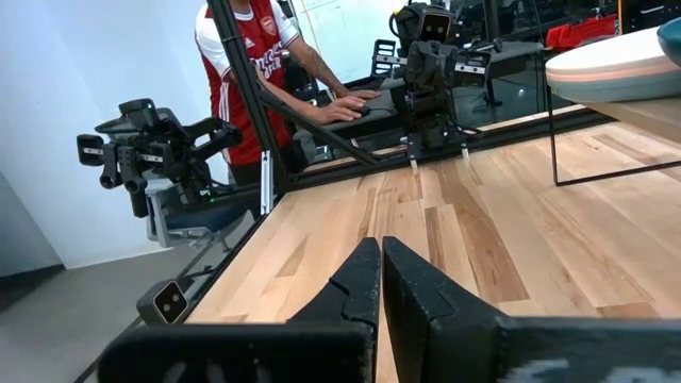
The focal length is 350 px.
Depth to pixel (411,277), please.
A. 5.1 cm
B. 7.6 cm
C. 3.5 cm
B
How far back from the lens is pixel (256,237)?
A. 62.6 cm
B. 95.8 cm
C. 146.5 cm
A
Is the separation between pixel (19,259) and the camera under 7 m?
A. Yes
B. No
A
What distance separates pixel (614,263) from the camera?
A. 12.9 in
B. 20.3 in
A
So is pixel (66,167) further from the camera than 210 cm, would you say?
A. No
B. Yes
B
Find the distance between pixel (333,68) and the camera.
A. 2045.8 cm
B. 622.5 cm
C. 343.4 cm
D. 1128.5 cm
C
